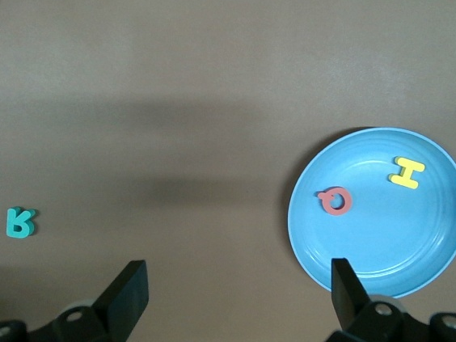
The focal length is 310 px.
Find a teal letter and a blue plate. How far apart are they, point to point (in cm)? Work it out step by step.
Teal letter: pixel (20, 226), depth ~ 35.9 cm
Blue plate: pixel (399, 234), depth ~ 35.9 cm
Difference across the image ~ 43.9 cm
Depth difference = 35.9 - 35.9 = 0.0 cm
Total distance = sqrt(difference across the image**2 + depth difference**2) = sqrt(43.9**2 + 0.0**2) = 43.9 cm
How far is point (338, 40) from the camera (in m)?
0.330
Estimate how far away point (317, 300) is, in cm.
37.6
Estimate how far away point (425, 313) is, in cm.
37.9
